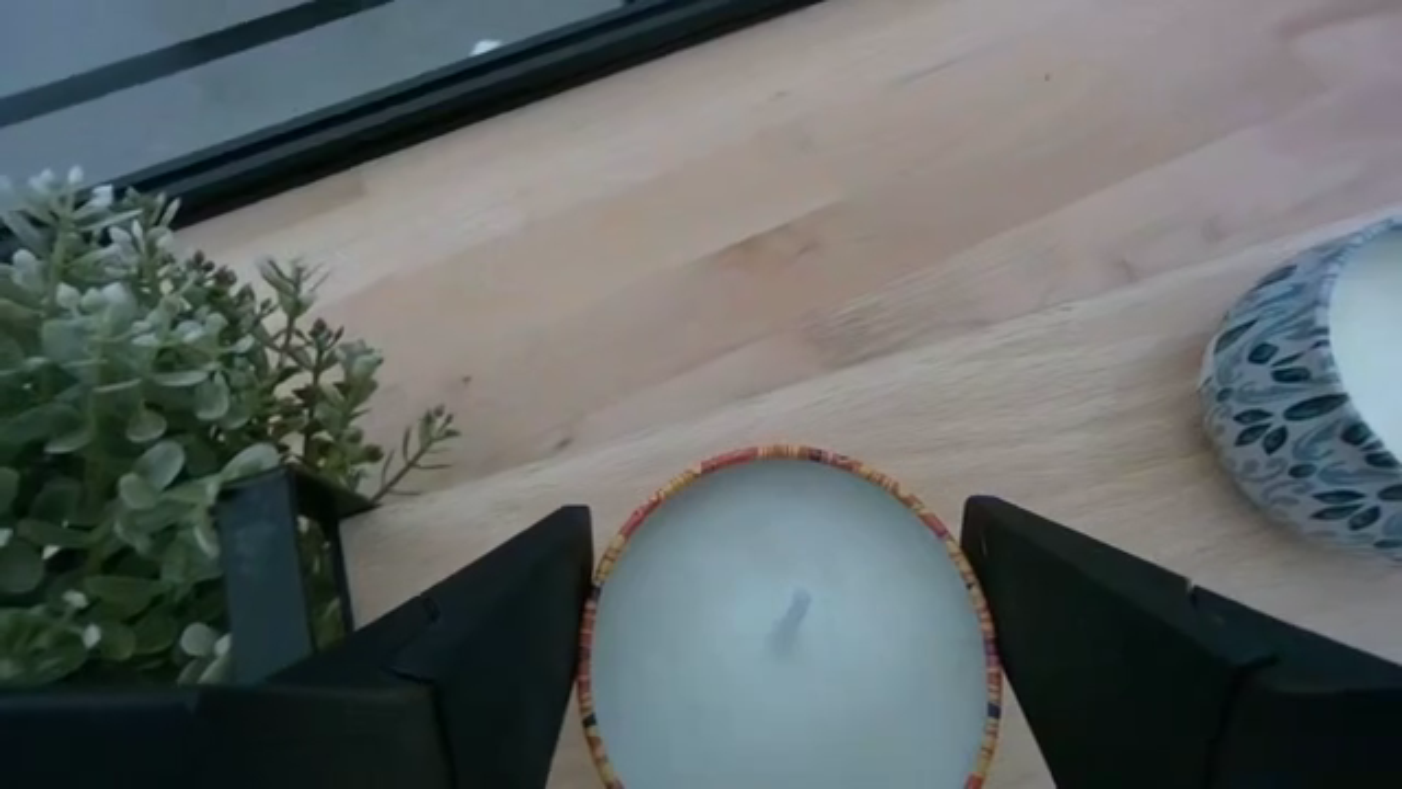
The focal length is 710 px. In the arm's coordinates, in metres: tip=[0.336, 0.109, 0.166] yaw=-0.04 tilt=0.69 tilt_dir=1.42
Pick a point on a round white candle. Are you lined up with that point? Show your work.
Round white candle: pixel (787, 625)
Spot straight below the gripper: (771, 525)
Offset right in the image ≈ 0.001 m
Offset up in the image ≈ -0.015 m
Image right, in the arm's axes = (cos(yaw), sin(yaw)) = (cos(-0.04), sin(-0.04)) = (0.999, -0.040)
Image up, in the arm's axes = (-sin(yaw), cos(yaw)) = (0.040, 0.999)
Move = offset right × image right + offset up × image up = 0.001 × (0.999, -0.040) + (-0.015) × (0.040, 0.999) = (0.000, -0.015) m
New position = tip + move = (0.336, 0.109) + (0.000, -0.015) = (0.336, 0.094) m
Length of the move = √(0.000² + (-0.015)²) = 0.015 m
Lined up (within 0.02 m)? 0.015 < 0.02, so yes
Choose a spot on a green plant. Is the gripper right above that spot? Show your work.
Green plant: pixel (132, 441)
Spot straight below the gripper: (771, 525)
Offset right in the image ≈ -0.105 m
Offset up in the image ≈ 0.014 m
Image right, in the arm's axes = (cos(yaw), sin(yaw)) = (cos(-0.04), sin(-0.04)) = (0.999, -0.040)
Image up, in the arm's axes = (-sin(yaw), cos(yaw)) = (0.040, 0.999)
Move = offset right × image right + offset up × image up = -0.105 × (0.999, -0.040) + 0.014 × (0.040, 0.999) = (-0.104, 0.018) m
New position = tip + move = (0.336, 0.109) + (-0.104, 0.018) = (0.232, 0.127) m
Length of the move = √((-0.104)² + 0.018²) = 0.106 m
Lined up (within 0.02 m)? 0.106 ≥ 0.02, so no
